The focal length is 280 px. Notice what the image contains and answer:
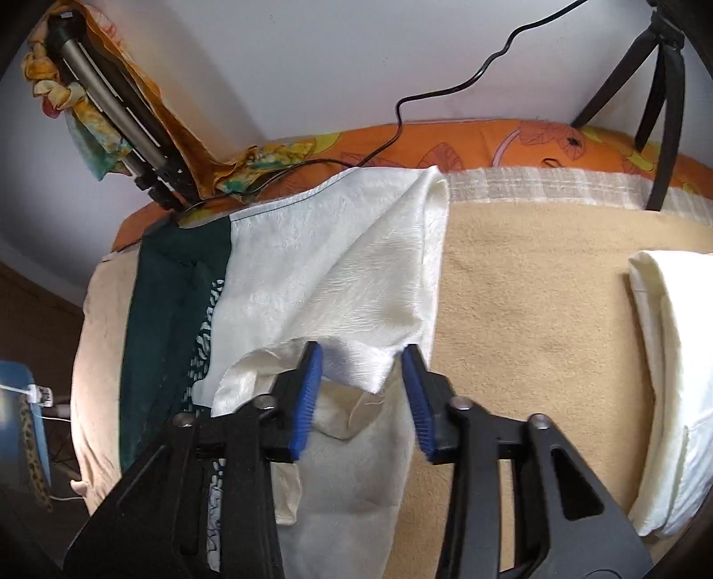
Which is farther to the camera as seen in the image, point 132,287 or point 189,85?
point 132,287

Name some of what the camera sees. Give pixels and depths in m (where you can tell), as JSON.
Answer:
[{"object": "orange floral sheet", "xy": [513, 143], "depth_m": 0.183}, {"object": "folded white cloth", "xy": [673, 356]}, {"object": "folded tripod", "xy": [116, 107]}]

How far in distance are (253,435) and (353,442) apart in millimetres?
90

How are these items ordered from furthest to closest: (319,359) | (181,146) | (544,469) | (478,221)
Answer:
(181,146), (478,221), (319,359), (544,469)

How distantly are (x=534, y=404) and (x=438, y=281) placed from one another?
0.294 ft

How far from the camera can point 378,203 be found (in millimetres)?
178

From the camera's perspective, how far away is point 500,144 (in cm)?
18.6

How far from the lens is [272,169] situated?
0.242 metres

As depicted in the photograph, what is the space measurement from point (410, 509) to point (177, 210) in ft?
1.204

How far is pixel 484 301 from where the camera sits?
0.144 metres

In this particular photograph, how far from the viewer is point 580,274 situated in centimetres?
12.6

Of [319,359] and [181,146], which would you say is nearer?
[319,359]

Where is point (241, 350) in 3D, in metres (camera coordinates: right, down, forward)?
(-0.079, 0.049, 0.175)

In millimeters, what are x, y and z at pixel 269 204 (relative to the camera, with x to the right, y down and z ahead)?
(-68, -61, 209)

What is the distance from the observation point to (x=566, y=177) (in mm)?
153

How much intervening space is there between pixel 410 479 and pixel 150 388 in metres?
0.234

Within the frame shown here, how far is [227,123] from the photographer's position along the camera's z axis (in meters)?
0.243

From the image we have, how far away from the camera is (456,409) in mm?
70
